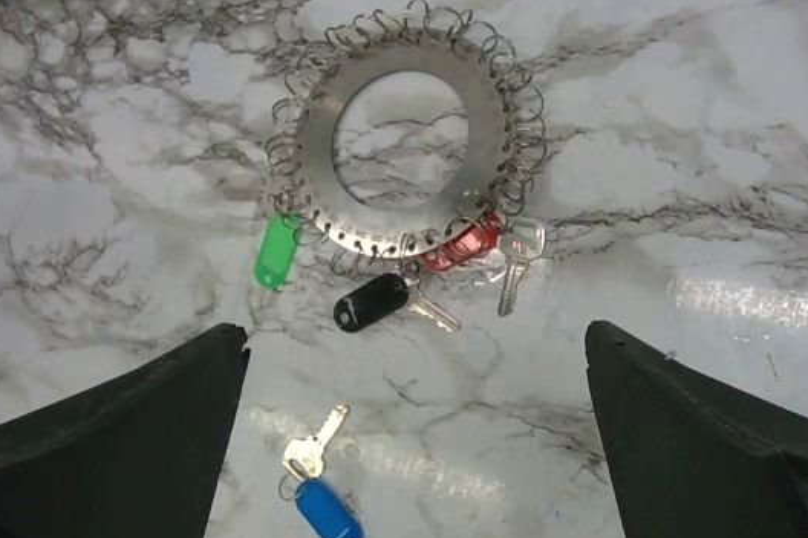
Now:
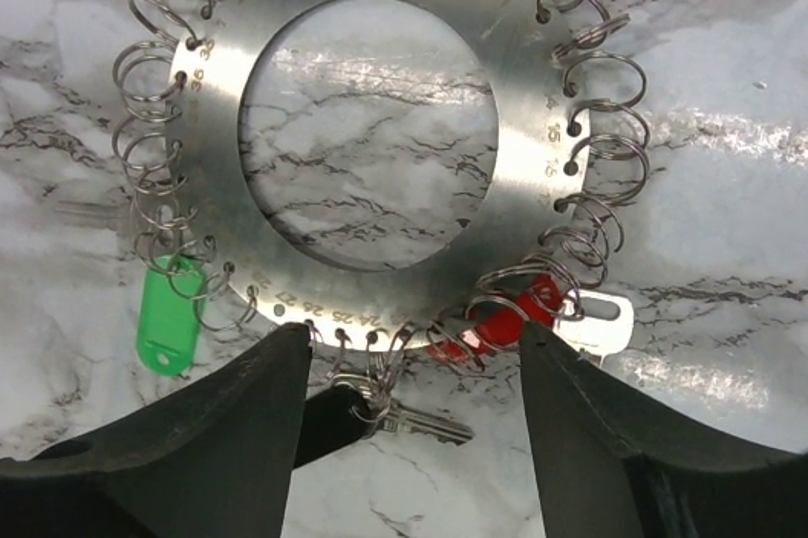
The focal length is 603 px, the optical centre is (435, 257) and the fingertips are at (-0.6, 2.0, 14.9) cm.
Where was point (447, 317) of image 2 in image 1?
[435, 235]
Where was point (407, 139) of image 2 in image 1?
[421, 144]
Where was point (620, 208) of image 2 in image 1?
[535, 174]
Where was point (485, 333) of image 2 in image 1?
[457, 248]
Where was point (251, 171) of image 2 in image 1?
[336, 164]
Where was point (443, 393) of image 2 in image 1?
[434, 292]
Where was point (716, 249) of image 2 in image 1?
[590, 195]
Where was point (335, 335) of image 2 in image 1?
[371, 249]
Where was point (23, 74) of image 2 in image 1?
[221, 120]
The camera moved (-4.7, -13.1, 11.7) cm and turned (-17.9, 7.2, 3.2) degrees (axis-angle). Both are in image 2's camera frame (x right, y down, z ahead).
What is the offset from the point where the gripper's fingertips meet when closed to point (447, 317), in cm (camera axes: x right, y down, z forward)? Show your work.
Same point in image 1: (435, 235)
Lens distortion: small
Corrected for the turn = (435, 235) rotated by (17.9, -7.2, -3.2) degrees = (349, 39)
Disparity in y = 39 − 317 = -278 px
Pixels from centre = 39 − 257 = -218 px
Depth = (focal length × move down − pixels from centre × move ahead) ÷ disparity = (603 × (-13.1) − (-218) × 11.7) ÷ (-278) = (-7899.3 − (-2550.6)) ÷ (-278) = -5348.7 ÷ (-278) = 19.2 cm
Right of the camera = (x − centre x) × depth ÷ focal length = (447 − 435) × 19.2 ÷ 603 = 0.4 cm
Down from the camera = (y − centre y) × depth ÷ focal length = (317 − 257) × 19.2 ÷ 603 = 1.9 cm
From the fingertips = (right, down, depth) − fingertips = (0.4, 1.9, 19.2) − (-0.6, 2.0, 14.9) = (1.0, -0.1, 4.3) cm
Between the fingers? no
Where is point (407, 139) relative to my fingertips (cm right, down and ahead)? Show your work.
Same point in image 1: (421, 144)
Lens distortion: small
Corrected for the turn = (421, 144) rotated by (17.9, -7.2, -3.2) degrees = (325, -70)
Disparity in y = -70 − 139 = -209 px
Pixels from centre = -70 − 257 = -327 px
Depth = (focal length × move down − pixels from centre × move ahead) ÷ disparity = (603 × (-13.1) − (-327) × 11.7) ÷ (-209) = (-7899.3 − (-3825.9)) ÷ (-209) = -4073.4 ÷ (-209) = 19.5 cm
Right of the camera = (x − centre x) × depth ÷ focal length = (407 − 435) × 19.5 ÷ 603 = -0.9 cm
Down from the camera = (y − centre y) × depth ÷ focal length = (139 − 257) × 19.5 ÷ 603 = -3.8 cm
From the fingertips = (right, down, depth) − fingertips = (-0.9, -3.8, 19.5) − (-0.6, 2.0, 14.9) = (-0.3, -5.8, 4.6) cm
Between the fingers? no
